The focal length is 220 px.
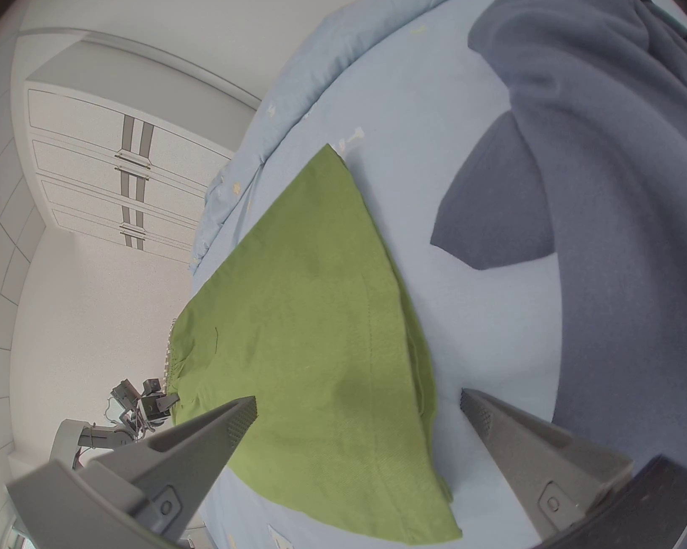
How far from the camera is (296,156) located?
0.316 meters

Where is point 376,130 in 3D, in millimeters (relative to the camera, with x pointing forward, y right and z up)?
(178, 29, 131)

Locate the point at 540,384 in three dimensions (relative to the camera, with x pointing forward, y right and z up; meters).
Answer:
(0.055, 0.072, -0.039)

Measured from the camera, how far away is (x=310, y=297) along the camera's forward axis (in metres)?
0.149

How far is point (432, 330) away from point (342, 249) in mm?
80

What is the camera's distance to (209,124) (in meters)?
0.925

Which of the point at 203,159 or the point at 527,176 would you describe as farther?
the point at 203,159

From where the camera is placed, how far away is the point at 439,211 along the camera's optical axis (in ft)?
0.316

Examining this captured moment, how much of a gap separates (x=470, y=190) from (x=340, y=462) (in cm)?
15.0

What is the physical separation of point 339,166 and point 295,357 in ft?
0.489

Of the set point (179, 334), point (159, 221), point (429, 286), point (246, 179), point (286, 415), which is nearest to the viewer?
point (429, 286)

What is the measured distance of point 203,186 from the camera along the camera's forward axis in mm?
1175

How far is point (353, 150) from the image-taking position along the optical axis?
0.196m

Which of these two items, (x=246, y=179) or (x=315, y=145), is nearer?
(x=315, y=145)

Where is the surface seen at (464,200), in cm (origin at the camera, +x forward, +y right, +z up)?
(8.6, 5.3, 3.4)

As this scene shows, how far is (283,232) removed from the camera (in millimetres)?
203

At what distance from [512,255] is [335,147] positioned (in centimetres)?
21.7

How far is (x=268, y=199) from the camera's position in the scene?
0.349 m

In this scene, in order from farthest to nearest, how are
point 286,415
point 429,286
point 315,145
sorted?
point 315,145 → point 286,415 → point 429,286

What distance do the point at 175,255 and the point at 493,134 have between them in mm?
2445

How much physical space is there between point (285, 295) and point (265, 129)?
1.487ft

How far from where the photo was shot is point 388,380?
0.094 m

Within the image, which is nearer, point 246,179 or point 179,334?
point 179,334
